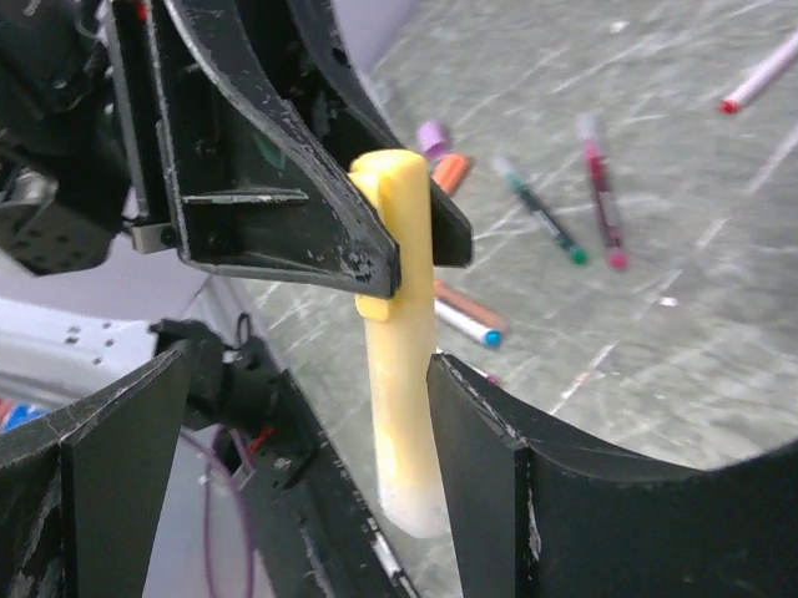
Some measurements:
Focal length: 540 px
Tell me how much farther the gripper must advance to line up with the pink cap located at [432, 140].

15.2 inches.

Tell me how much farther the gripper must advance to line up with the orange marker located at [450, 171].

13.1 inches.

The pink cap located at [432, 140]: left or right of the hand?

Right.

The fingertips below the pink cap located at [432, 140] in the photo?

Yes.

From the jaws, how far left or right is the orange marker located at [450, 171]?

4.6 inches right.

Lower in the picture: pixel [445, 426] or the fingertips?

Pixel [445, 426].

